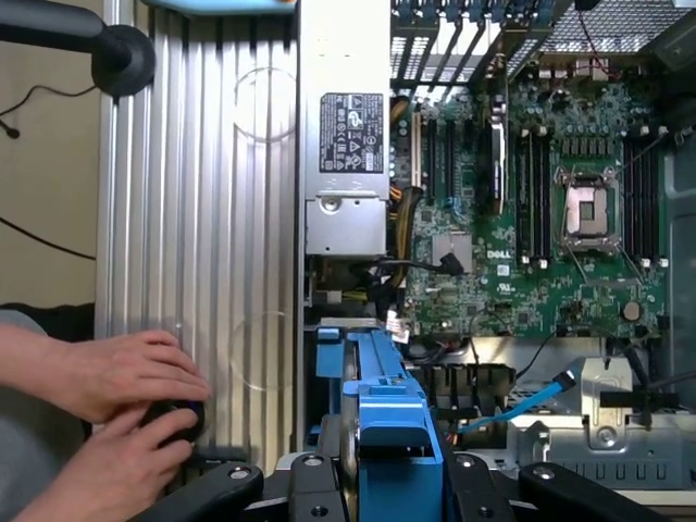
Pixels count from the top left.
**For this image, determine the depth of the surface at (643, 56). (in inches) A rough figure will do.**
18 inches from the camera.

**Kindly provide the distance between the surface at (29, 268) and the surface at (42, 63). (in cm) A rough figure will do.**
67 centimetres or so.

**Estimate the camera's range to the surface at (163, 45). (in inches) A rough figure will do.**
20 inches or so.

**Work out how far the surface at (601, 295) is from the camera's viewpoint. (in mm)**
Roughly 485 millimetres from the viewpoint.

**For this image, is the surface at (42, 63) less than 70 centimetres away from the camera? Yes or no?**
No.

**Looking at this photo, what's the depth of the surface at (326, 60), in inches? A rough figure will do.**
Approximately 13 inches.

